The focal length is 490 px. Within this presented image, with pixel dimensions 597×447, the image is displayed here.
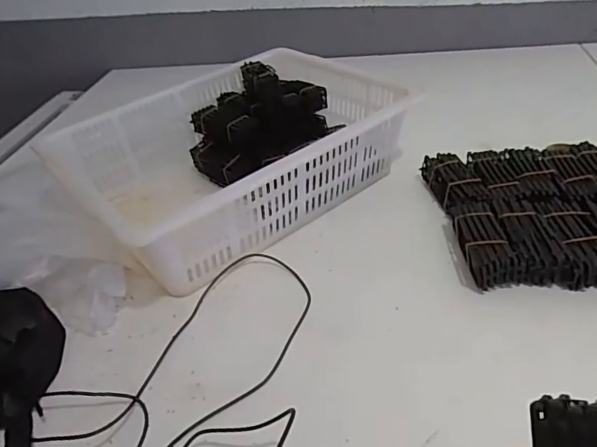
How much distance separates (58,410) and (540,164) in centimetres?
69.7

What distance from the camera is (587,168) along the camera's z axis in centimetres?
68.5

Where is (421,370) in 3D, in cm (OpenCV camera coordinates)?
(12.8, 15.4, 51.1)

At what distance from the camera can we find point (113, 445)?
476 millimetres

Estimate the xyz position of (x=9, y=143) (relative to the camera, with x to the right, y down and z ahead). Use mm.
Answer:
(-712, -197, 1207)

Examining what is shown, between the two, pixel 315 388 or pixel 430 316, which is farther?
pixel 430 316

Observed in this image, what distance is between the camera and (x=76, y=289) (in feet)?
2.121

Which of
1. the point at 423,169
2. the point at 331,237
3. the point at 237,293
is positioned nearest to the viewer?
the point at 237,293

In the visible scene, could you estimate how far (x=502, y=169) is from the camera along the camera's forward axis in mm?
709

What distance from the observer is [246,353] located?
549 mm

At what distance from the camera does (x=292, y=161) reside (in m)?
0.633

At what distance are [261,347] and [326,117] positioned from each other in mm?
493

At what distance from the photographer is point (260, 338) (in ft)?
1.843

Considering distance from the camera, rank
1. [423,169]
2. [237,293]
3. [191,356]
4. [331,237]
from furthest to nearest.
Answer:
[423,169] > [331,237] > [237,293] > [191,356]

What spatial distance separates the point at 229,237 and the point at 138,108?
0.357 m

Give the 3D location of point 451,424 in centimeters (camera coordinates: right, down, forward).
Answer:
(14.4, 18.9, 45.9)

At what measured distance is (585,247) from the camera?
0.562 meters

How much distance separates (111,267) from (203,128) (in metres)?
0.333

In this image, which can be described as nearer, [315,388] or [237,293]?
[315,388]

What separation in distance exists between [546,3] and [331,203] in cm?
82.7

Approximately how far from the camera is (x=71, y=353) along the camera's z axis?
23.02 inches

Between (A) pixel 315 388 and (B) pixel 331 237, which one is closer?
(A) pixel 315 388

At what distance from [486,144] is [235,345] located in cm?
56.3
